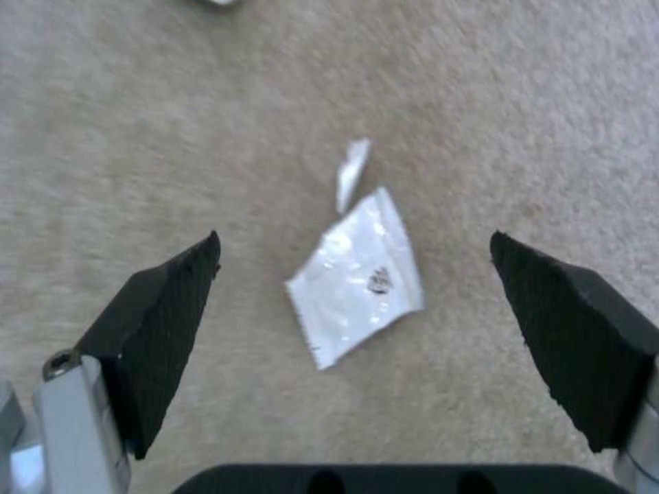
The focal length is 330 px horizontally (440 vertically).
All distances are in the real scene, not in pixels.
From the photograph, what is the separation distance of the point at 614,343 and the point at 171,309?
0.357 ft

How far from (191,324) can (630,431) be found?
0.114 metres

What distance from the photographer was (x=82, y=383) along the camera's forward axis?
64mm

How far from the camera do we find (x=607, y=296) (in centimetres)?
8.3

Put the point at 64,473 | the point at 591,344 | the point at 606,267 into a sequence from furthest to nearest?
the point at 606,267, the point at 591,344, the point at 64,473

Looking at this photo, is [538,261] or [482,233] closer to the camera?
[538,261]

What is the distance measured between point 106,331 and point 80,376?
0.011 m

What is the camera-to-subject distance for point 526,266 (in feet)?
0.343

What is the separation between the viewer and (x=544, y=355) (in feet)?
0.315

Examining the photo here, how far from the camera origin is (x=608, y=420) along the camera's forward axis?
75 mm

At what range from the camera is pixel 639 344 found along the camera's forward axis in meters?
0.070

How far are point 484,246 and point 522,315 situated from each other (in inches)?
5.33

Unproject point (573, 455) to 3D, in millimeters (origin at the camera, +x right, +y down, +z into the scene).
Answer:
(154, 100, 207)

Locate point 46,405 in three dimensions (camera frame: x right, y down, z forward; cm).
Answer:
(-5.4, 2.3, 6.2)

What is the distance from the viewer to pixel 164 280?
0.090 meters

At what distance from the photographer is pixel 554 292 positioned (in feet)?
0.303

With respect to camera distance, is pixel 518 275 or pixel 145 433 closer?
pixel 145 433

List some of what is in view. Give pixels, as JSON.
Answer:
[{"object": "white wrapper", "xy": [357, 276]}]
